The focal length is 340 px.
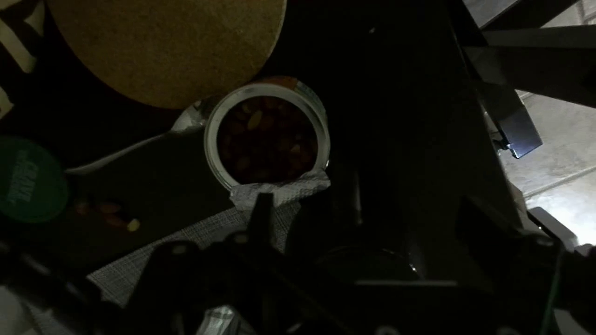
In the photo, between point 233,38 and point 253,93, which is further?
point 233,38

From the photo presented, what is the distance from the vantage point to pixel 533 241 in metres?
0.115

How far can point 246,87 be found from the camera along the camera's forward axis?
22.2 cm

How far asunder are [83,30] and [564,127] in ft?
4.069

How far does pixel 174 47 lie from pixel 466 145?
248mm

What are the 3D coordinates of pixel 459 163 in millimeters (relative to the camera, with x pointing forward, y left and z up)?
(289, -135, 5)

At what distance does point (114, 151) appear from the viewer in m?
0.308

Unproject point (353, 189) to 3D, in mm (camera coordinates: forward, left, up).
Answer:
(221, -35, -13)

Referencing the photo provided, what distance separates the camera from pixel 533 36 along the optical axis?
1.909 ft

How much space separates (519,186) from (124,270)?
1167mm

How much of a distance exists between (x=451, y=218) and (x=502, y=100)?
68.4cm

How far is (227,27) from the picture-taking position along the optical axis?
10.18 inches

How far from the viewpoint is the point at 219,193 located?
314 mm

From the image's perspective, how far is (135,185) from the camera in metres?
0.318

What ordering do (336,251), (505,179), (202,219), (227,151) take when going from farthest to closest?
(202,219), (505,179), (227,151), (336,251)

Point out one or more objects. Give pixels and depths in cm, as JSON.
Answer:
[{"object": "green disc", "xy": [32, 181], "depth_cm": 31.9}]

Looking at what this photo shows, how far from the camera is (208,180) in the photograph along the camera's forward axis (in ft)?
1.018

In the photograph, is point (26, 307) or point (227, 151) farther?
point (26, 307)
